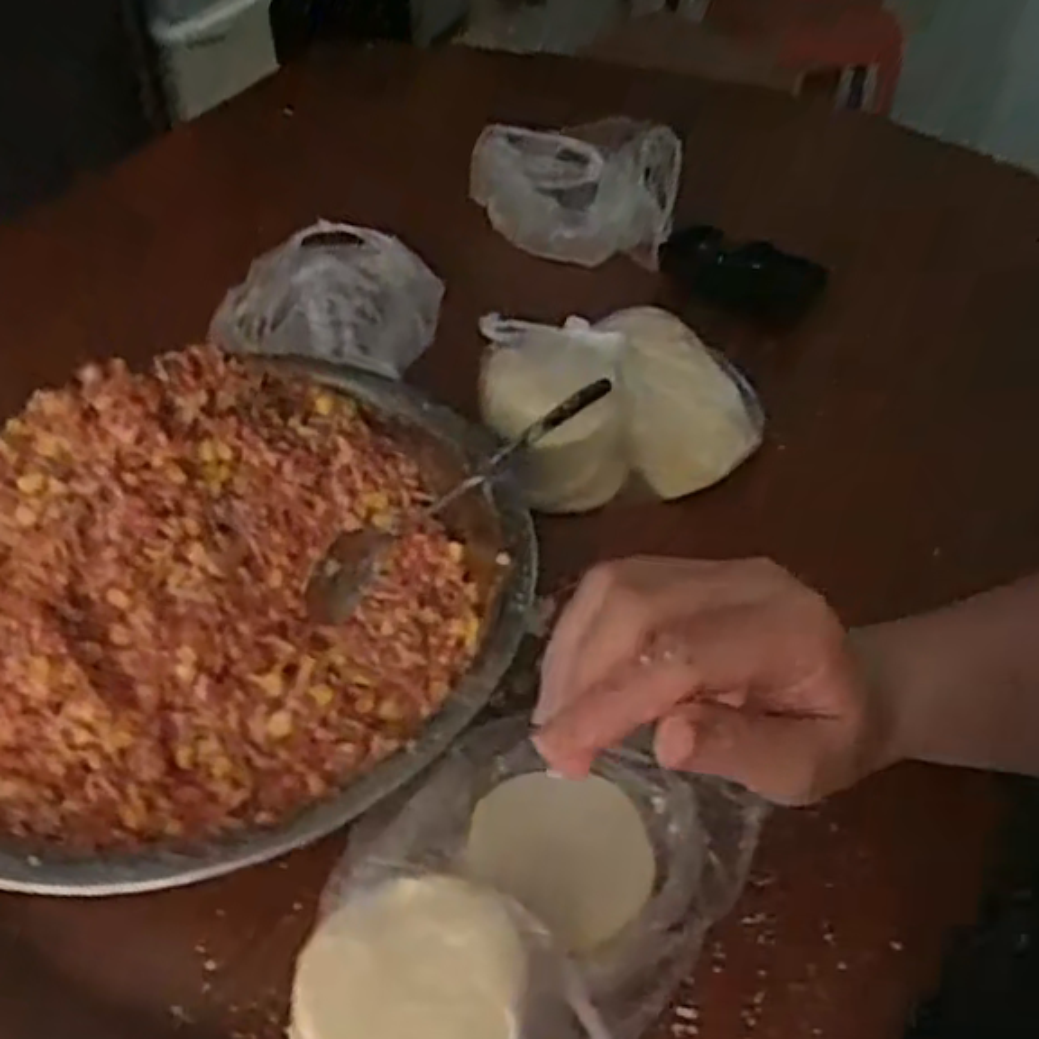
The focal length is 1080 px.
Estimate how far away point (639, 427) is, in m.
0.56
